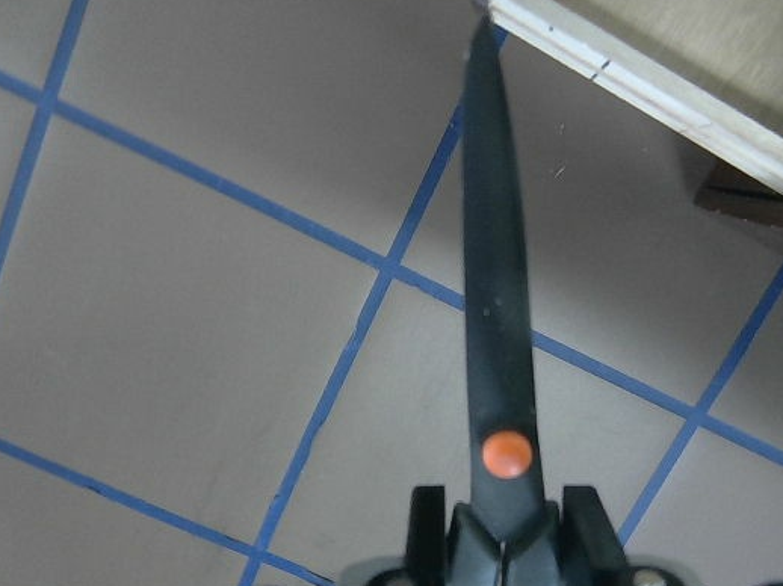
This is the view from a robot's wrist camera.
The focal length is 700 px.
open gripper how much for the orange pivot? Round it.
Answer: 1 centimeter, roughly.
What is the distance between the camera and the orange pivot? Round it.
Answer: About 14 centimeters from the camera.
